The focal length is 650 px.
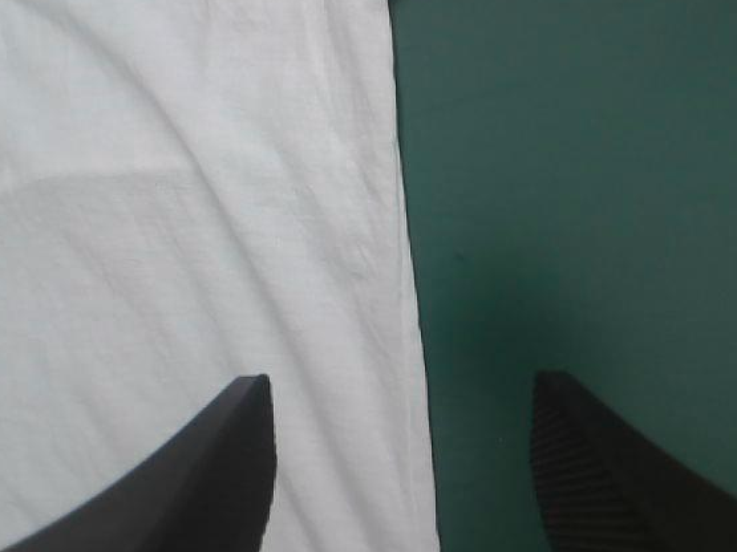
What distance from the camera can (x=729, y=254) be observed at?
0.26 meters

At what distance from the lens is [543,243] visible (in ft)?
0.90

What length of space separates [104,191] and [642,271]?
241 millimetres

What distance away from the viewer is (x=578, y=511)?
9.7 cm

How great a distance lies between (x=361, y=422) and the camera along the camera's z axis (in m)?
0.27

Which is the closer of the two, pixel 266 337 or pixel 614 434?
pixel 614 434

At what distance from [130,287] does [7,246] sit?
6.6 centimetres

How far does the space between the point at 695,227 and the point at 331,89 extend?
0.525ft

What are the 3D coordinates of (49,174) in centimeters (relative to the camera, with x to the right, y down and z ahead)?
(-15.0, -4.8, 31.5)

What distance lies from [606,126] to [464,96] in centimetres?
6.1

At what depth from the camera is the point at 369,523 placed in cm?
27.7

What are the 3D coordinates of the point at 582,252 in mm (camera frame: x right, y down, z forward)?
(89, -10, 271)

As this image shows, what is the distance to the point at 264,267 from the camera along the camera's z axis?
0.925 ft

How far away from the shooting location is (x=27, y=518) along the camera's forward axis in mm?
314

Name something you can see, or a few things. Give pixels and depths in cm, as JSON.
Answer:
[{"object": "teal-green cover", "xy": [602, 159], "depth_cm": 27.0}, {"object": "white T-shirt", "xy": [165, 199], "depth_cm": 30.2}]

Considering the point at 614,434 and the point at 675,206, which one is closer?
the point at 614,434

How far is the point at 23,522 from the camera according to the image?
0.31 m
